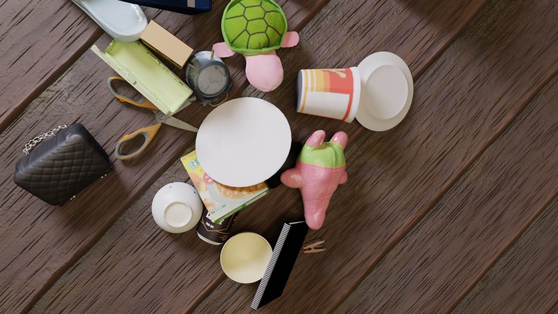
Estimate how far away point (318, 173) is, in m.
0.881
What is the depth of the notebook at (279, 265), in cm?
93.2
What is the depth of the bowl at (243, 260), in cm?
92.9
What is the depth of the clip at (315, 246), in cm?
99.8
